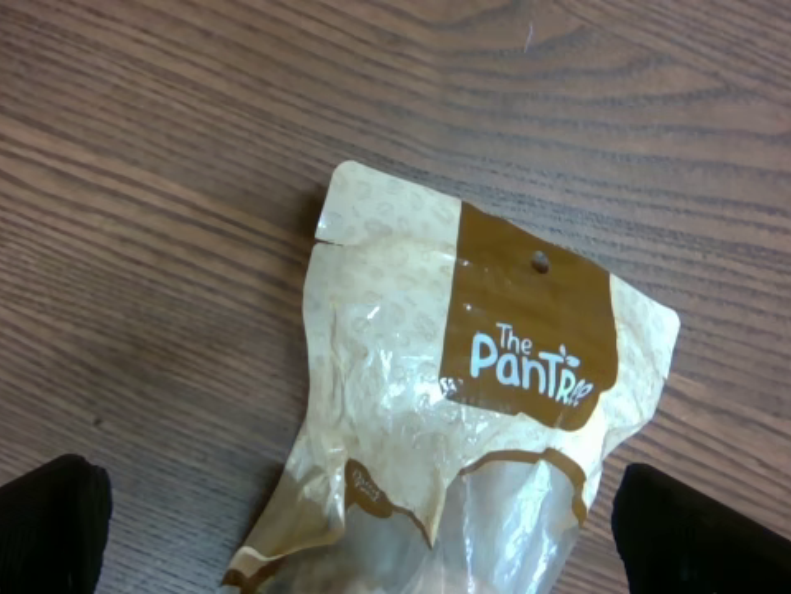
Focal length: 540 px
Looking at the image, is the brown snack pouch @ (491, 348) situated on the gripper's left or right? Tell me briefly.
To center on the brown snack pouch @ (491, 348), the arm must translate right.
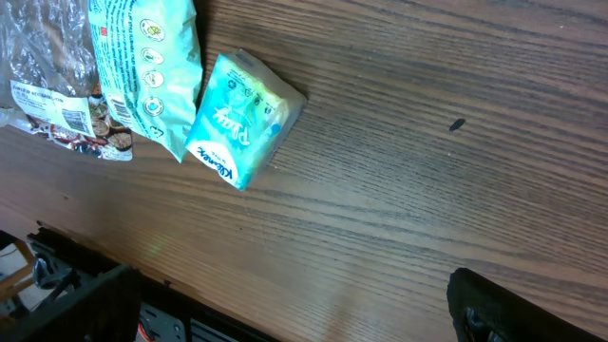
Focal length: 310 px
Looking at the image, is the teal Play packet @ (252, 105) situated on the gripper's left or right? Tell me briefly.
To center on the teal Play packet @ (252, 105), the arm must translate left.
